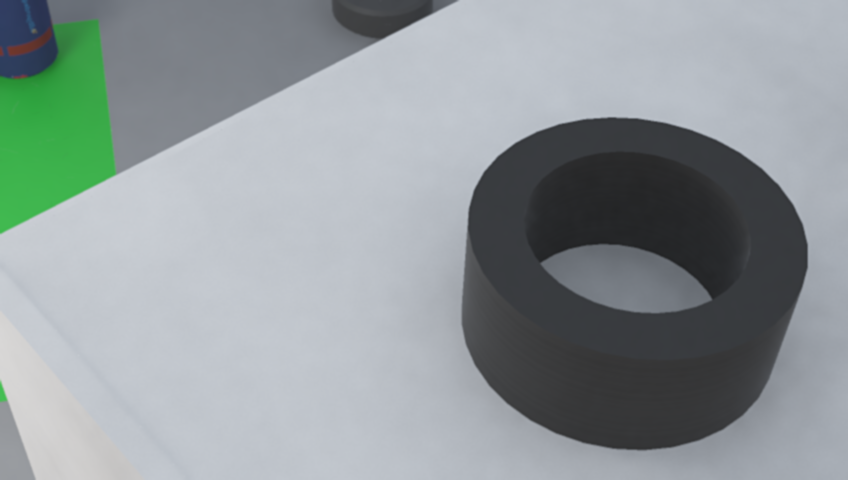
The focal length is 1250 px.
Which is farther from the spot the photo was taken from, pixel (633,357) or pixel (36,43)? pixel (36,43)
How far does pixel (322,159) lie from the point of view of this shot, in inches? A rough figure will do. 20 inches
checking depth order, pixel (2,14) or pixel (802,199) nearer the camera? pixel (802,199)
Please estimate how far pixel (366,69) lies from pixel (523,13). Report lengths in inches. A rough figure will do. 3 inches
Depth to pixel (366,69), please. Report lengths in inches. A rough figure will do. 22 inches
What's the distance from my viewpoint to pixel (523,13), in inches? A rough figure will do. 23 inches
